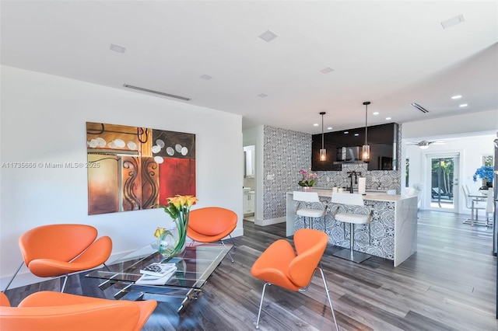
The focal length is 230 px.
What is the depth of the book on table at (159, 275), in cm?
211.9
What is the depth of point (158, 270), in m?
2.270
